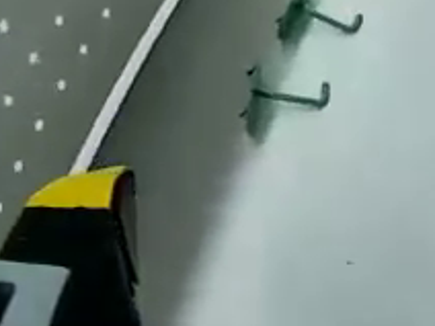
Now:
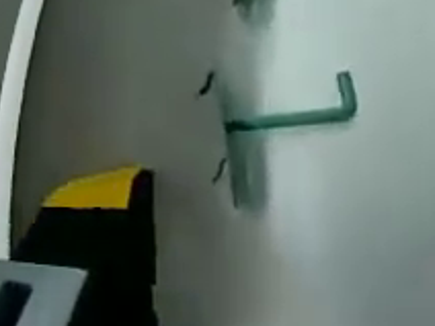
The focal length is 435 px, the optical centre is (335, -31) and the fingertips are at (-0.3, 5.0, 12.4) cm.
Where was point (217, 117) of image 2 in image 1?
[251, 90]
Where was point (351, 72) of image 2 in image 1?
[330, 83]
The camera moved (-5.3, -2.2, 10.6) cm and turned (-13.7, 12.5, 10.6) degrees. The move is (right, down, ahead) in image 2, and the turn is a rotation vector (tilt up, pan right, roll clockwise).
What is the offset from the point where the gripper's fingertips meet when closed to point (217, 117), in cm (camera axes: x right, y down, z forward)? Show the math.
In image 1: (251, 90)
Lens distortion: large, but it has little effect on this depth
With the camera's turn undone = (251, 90) rotated by (13.7, -12.5, -10.6) degrees = (168, 10)
Disparity in y = 10 - 117 = -107 px
Pixels from centre = 10 - (-31) = 41 px
Depth = (focal length * move down - pixels from centre * move ahead) / disparity = (435 * (-2.2) - 41 * 10.6) / (-107) = (-957 - 434.6) / (-107) = -1391.6 / (-107) = 13.0 cm
Right of the camera ~ -3.8 cm
Down from the camera ~ 4.8 cm
Offset = (right, down, depth) - fingertips = (-3.8, 4.8, 13.0) - (-0.3, 5.0, 12.4) = (-3.5, -0.2, 0.6) cm
Would the fingertips close on that exact spot? maybe
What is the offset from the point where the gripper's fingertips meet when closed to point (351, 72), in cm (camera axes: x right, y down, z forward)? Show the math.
In image 1: (330, 83)
Lens distortion: small
With the camera's turn undone = (330, 83) rotated by (13.7, -12.5, -10.6) degrees = (247, -14)
Disparity in x = 247 - 351 = -104 px
Pixels from centre = 247 - 335 = -88 px
Depth = (focal length * move right - pixels from centre * move ahead) / disparity = (435 * (-5.3) - (-88) * 10.6) / (-104) = (-2305.5 - (-932.8)) / (-104) = -1372.7 / (-104) = 13.2 cm
Right of the camera = (x - centre x) * depth / focal length = (351 - 335) * 13.2 / 435 = 0.5 cm
Down from the camera = (y - centre y) * depth / focal length = (72 - (-31)) * 13.2 / 435 = 3.1 cm
Offset = (right, down, depth) - fingertips = (0.5, 3.1, 13.2) - (-0.3, 5.0, 12.4) = (0.8, -1.9, 0.8) cm
Would the fingertips close on that exact spot? no
